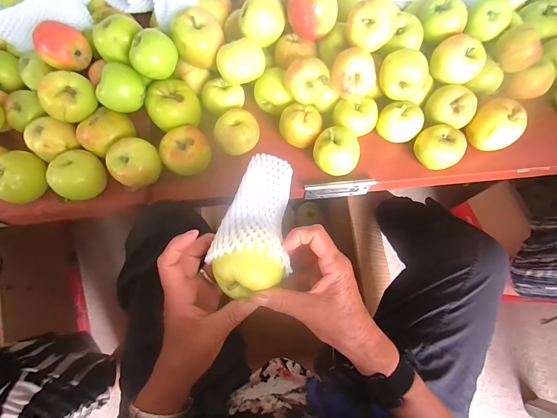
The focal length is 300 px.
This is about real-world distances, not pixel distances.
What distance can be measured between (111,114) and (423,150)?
431 millimetres

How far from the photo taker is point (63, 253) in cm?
76.0

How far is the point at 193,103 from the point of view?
0.440m

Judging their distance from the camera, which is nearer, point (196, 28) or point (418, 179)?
point (196, 28)

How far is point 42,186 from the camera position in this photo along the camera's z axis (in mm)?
419

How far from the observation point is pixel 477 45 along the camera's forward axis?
40.3 centimetres

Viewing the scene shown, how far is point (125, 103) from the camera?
412mm

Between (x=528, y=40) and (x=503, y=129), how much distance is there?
0.141 m

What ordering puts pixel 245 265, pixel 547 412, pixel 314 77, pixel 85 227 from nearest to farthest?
pixel 245 265 < pixel 314 77 < pixel 547 412 < pixel 85 227

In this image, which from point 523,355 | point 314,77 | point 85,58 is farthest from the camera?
point 523,355

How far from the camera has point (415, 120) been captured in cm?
41.9

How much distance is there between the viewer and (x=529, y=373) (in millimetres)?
732

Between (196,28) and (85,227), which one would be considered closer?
(196,28)

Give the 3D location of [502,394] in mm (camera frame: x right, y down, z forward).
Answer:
(548, 453, 717)

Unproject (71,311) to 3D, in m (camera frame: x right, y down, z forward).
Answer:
(-0.429, 0.213, 0.648)

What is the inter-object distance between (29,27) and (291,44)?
357mm

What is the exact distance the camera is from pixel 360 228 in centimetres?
60.1

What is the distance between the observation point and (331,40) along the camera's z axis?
0.434m

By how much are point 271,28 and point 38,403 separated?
1.937ft

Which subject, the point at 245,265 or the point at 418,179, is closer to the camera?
the point at 245,265

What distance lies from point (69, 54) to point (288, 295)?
0.443 meters

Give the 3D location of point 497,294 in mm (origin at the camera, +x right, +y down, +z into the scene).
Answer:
(314, 122, 422)

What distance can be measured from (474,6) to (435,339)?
484mm
